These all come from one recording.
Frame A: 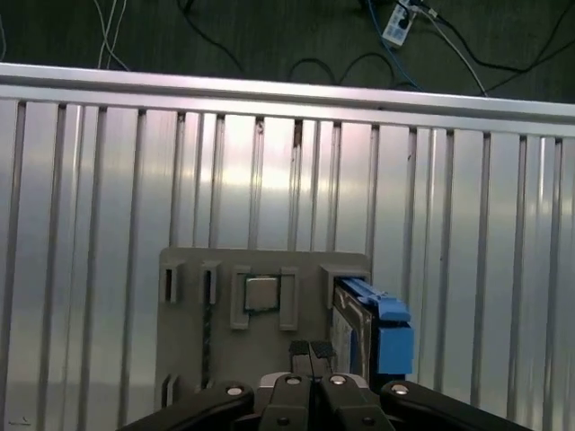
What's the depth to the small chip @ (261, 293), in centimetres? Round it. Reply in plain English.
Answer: The camera sees the small chip @ (261, 293) at a depth of 34 cm.
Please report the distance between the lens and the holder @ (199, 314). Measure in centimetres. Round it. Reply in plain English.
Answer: The camera's distance to the holder @ (199, 314) comes out to 35 cm.
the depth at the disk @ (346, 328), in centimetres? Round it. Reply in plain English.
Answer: The z-distance from the camera to the disk @ (346, 328) is 27 cm.
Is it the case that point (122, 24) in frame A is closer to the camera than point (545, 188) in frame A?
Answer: no
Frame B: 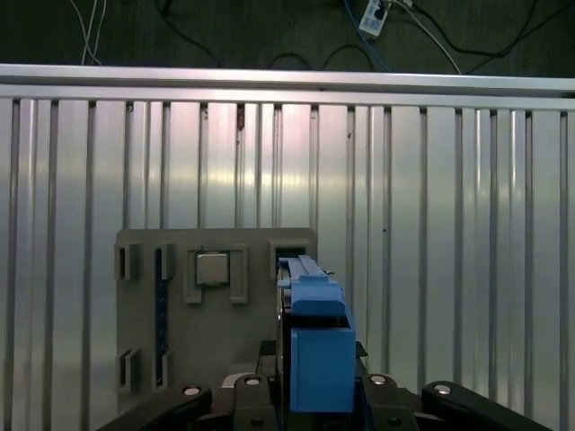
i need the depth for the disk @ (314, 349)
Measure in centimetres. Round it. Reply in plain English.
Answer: In camera coordinates, the disk @ (314, 349) has a depth of 11 cm.
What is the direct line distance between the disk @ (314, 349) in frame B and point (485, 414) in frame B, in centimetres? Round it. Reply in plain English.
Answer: The straight-line distance between the disk @ (314, 349) in frame B and point (485, 414) in frame B is 5 cm.
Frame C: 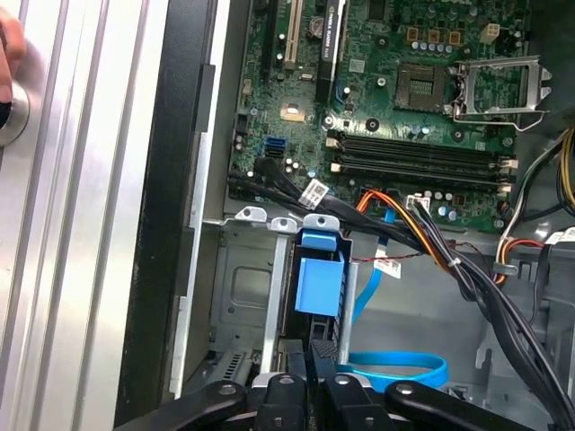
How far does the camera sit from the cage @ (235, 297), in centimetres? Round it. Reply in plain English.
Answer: Measured from the camera, the cage @ (235, 297) is 33 cm away.
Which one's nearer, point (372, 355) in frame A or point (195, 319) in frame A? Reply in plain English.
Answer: From the camera's viewpoint, the closer of point (372, 355) in frame A and point (195, 319) in frame A is point (372, 355) in frame A.
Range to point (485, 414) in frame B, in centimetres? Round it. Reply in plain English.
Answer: The camera depth at point (485, 414) in frame B is 10 cm.
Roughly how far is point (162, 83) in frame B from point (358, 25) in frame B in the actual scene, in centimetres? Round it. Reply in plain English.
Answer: The segment joining point (162, 83) in frame B and point (358, 25) in frame B has a length of 107 cm.
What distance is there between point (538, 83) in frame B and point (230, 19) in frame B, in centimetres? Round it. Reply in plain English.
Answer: A string stretched from point (538, 83) in frame B to point (230, 19) in frame B would measure 110 cm.
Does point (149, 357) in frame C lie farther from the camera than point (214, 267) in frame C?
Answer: no
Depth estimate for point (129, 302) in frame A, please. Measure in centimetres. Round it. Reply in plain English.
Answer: Point (129, 302) in frame A appears at a camera distance of 36 cm.
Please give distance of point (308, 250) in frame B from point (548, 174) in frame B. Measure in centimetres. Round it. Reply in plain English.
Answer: The distance of point (308, 250) in frame B from point (548, 174) in frame B is about 28 cm.
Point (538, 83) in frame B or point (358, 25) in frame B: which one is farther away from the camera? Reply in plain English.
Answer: Checking point (538, 83) in frame B against point (358, 25) in frame B, the farther from the camera turns out to be point (358, 25) in frame B.
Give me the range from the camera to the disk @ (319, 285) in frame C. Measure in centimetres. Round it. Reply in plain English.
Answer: Along the camera's viewing axis, the disk @ (319, 285) in frame C is 17 cm out.
